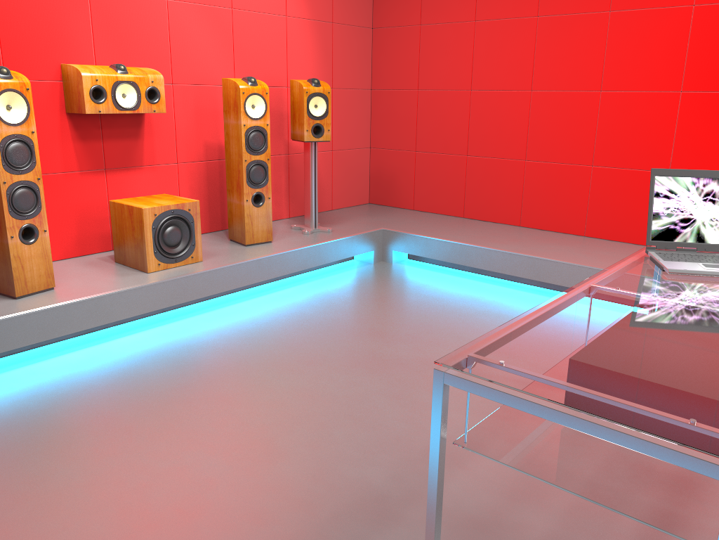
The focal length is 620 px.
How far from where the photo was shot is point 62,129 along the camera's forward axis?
3495mm

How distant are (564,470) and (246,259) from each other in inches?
107

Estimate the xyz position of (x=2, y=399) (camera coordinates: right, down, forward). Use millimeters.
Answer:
(-1439, 519, 2509)

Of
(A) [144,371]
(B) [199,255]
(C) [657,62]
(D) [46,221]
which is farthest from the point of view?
(C) [657,62]

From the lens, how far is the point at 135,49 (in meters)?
3.74

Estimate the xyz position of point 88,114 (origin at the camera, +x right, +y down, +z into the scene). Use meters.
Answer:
(-1.57, -0.90, 3.59)

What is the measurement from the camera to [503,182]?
4.79 m

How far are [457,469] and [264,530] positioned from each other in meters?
0.68

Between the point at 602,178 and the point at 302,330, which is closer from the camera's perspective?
the point at 302,330

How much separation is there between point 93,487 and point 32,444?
40cm

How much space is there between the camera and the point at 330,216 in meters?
5.08

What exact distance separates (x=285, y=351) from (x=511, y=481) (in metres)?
1.35

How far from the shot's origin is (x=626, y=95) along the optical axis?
13.4ft

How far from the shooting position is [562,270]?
149 inches

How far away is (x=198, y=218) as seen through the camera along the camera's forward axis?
141 inches

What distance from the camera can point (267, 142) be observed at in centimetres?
395

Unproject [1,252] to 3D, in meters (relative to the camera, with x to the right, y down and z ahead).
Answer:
(-1.67, -0.08, 2.90)

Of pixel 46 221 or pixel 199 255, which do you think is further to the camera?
pixel 199 255

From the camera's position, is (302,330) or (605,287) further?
(302,330)

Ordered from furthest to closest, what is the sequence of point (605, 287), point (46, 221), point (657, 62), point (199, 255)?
point (657, 62)
point (199, 255)
point (46, 221)
point (605, 287)

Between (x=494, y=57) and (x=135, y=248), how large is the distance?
294cm

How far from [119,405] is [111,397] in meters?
0.09

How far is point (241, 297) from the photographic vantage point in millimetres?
3817
